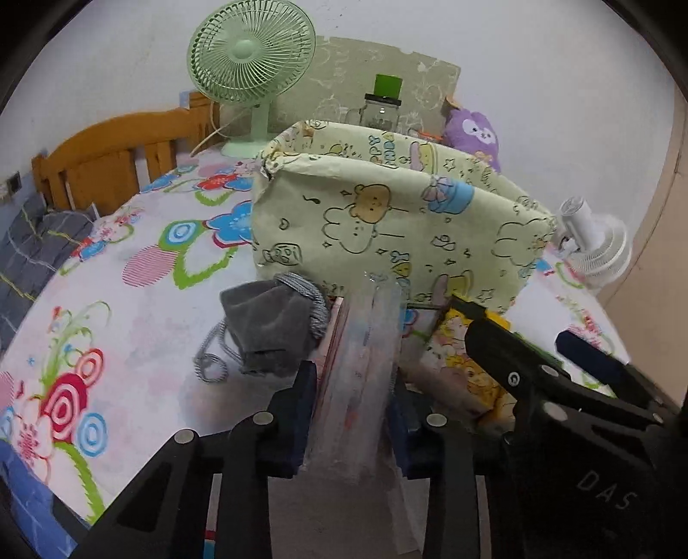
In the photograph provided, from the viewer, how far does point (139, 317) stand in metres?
0.15

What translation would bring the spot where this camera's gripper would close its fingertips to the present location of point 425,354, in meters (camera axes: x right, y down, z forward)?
(0.042, -0.006, 0.004)

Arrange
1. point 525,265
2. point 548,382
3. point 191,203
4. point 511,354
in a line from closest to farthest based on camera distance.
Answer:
point 548,382, point 511,354, point 525,265, point 191,203

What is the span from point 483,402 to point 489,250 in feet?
0.30

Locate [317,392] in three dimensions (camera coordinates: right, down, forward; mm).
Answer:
(-11, 36, 100)

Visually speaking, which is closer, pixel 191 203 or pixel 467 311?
pixel 467 311

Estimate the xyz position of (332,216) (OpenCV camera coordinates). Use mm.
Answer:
(-8, -44, 134)

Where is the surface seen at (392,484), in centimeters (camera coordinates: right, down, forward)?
(2.2, 8.8, 10.4)

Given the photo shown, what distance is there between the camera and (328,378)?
0.10 meters

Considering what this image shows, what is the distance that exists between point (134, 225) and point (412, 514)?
1.170ft

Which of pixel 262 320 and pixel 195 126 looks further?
pixel 195 126

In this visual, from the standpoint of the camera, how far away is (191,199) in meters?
0.27

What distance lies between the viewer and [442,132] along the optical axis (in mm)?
530

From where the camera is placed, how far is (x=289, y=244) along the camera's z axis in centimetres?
14.4

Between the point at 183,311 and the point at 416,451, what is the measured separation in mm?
165

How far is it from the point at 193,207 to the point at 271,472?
0.30 m

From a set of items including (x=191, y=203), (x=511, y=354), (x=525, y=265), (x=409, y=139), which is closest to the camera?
(x=511, y=354)

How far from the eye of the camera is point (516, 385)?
7.3 cm

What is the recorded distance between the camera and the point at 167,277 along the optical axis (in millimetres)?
177

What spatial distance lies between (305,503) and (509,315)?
0.699 feet

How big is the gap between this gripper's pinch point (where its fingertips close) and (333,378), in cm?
3.3

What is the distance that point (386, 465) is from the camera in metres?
0.11

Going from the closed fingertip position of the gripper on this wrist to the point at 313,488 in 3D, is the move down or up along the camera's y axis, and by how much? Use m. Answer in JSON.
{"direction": "down", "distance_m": 0.051}

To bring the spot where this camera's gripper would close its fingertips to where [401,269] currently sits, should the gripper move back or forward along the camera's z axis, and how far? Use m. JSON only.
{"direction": "forward", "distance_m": 0.030}

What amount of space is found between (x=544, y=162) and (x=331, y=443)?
88.1cm

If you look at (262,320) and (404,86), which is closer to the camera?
(262,320)

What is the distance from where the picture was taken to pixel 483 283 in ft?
0.55
